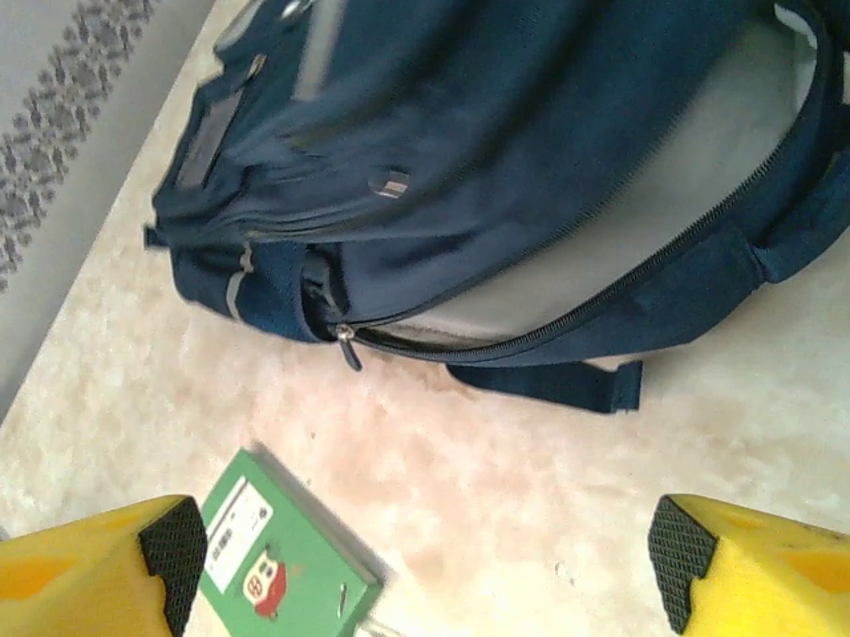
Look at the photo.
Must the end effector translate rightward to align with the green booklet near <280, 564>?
nope
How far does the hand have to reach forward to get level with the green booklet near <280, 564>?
16.3 centimetres or so.
